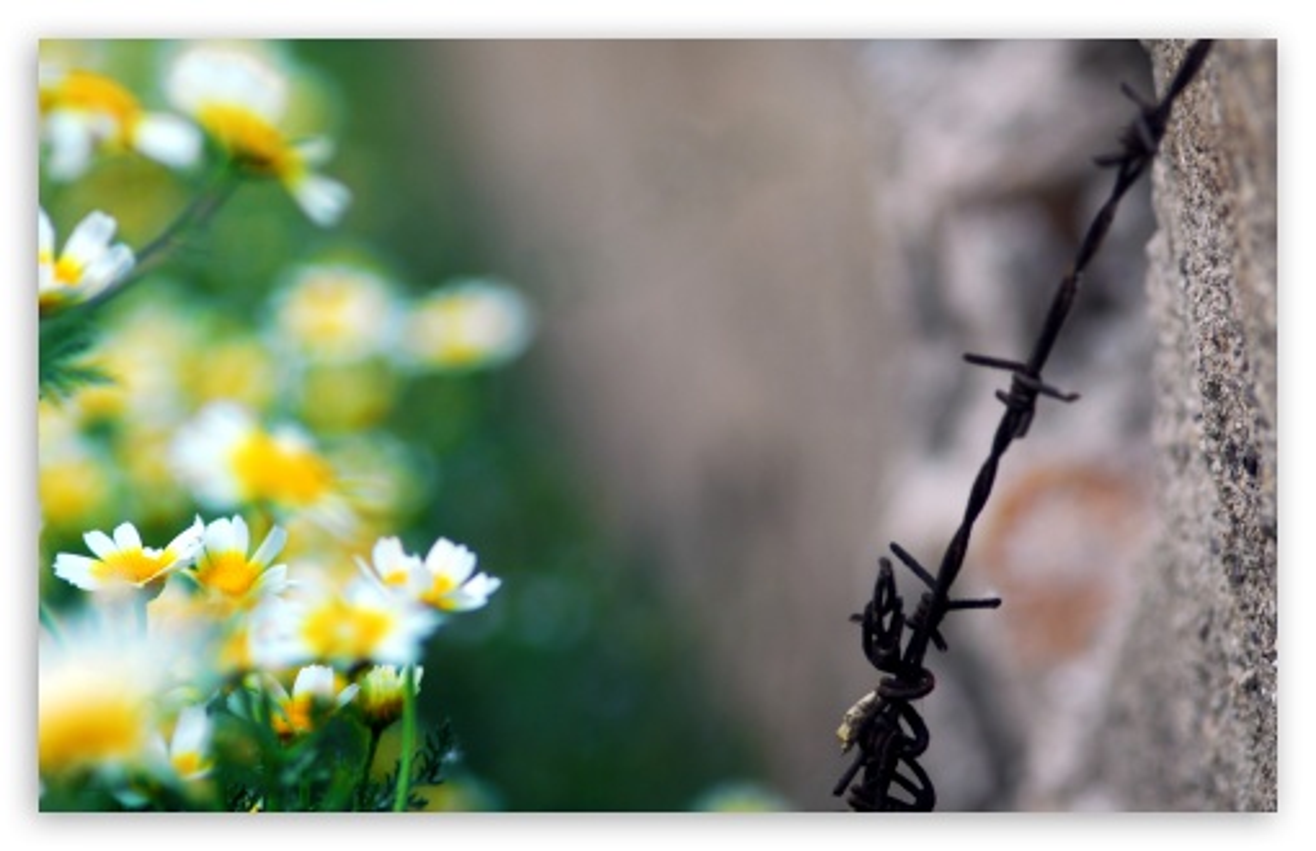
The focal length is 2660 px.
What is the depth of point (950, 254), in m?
0.718
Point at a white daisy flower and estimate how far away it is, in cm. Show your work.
Position in the image: (254, 122)
Edges: (184, 50), (341, 215)
Size in pixels = √((341 − 184)² + (215 − 50)²) = 228 px
True size ≈ 4.8 cm
Distance from the camera = focal length × true size / size in pixels = 2660 × 4.8 / 228 = 56.0 cm
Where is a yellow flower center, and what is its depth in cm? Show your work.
Position in the image: (86, 723)
Edges: (37, 733), (143, 710)
Size in pixels = √((143 − 37)² + (733 − 710)²) = 108 px
True size ≈ 1.8 cm
Distance from the camera = focal length × true size / size in pixels = 2660 × 1.8 / 108 = 44.3 cm
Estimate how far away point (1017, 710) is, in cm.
69.1
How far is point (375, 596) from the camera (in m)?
0.484
